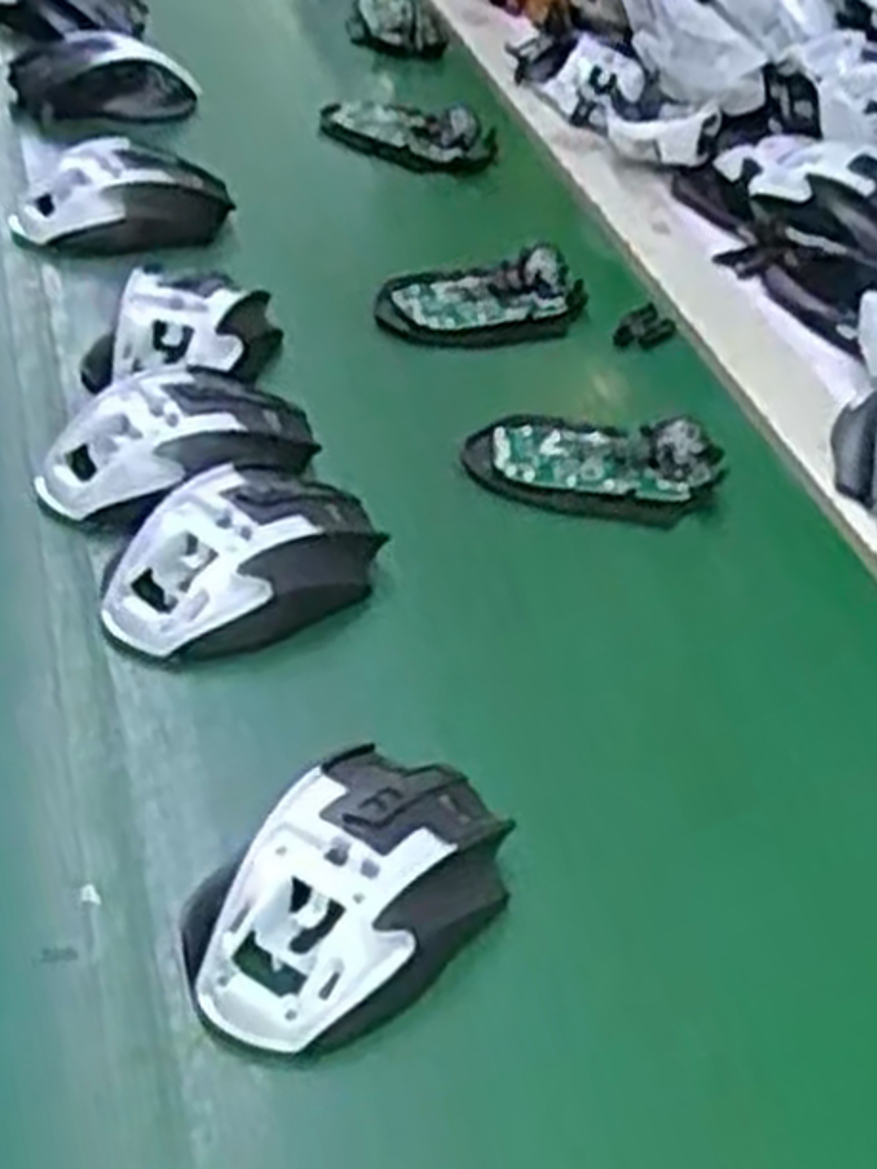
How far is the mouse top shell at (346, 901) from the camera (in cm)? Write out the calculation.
Endpoints: (464, 775), (218, 1035)
True size ≈ 11.0 cm
Size in the image = √((464 - 218)² + (1035 - 775)²) = 358 px
Focal length ≈ 1520 px
Distance = focal length × true size / size in the image = 1520 × 11.0 / 358 = 46.7 cm
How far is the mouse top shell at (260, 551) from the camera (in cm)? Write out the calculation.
Endpoints: (101, 626), (357, 498)
True size ≈ 11.0 cm
Size in the image = √((357 - 101)² + (626 - 498)²) = 286 px
Distance = focal length × true size / size in the image = 1520 × 11.0 / 286 = 58.5 cm
